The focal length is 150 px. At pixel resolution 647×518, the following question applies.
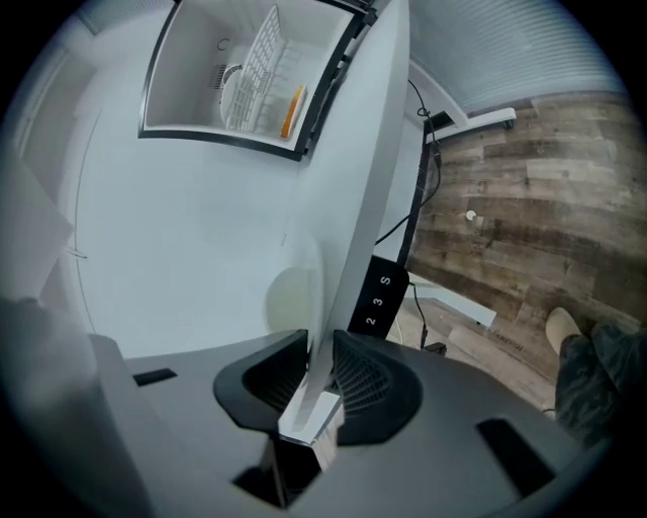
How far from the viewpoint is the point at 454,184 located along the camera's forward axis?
2.125ft

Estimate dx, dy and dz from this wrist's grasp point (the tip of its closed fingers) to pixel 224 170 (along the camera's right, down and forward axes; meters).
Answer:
(-0.405, -0.417, 0.421)

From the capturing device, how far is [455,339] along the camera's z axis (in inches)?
21.32

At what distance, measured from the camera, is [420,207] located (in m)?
0.866

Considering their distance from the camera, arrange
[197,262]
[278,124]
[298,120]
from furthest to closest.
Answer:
1. [197,262]
2. [278,124]
3. [298,120]

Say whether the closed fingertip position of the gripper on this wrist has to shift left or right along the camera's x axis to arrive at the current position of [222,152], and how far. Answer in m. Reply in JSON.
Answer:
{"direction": "left", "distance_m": 0.413}

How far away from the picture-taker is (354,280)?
0.350ft

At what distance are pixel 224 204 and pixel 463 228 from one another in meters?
1.121

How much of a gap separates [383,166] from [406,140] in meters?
1.055

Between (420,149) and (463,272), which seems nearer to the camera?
(463,272)

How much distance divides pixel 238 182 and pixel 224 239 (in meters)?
0.249

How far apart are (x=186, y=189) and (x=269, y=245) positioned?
1.496ft

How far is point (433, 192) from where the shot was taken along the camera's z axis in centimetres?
77.4

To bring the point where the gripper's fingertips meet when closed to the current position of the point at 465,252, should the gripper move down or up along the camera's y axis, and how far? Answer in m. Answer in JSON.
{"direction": "up", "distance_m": 0.076}

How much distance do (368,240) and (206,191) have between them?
0.731 m

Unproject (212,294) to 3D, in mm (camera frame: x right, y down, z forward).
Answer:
(-535, 183, 638)

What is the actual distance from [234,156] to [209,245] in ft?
1.305

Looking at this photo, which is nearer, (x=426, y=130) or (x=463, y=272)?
(x=463, y=272)

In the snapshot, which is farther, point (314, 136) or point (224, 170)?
point (224, 170)

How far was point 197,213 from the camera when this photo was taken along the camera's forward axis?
1.782 ft

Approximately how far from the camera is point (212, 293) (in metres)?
0.637

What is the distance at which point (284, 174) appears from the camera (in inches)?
23.45

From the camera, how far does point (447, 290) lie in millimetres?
583

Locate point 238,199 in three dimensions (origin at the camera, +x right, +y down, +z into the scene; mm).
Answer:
(-360, -243, 577)

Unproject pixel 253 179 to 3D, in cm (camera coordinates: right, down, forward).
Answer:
(-29.4, -32.7, 57.1)

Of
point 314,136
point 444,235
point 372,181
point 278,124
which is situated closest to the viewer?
point 372,181

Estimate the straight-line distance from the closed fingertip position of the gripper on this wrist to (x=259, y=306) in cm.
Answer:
69.6
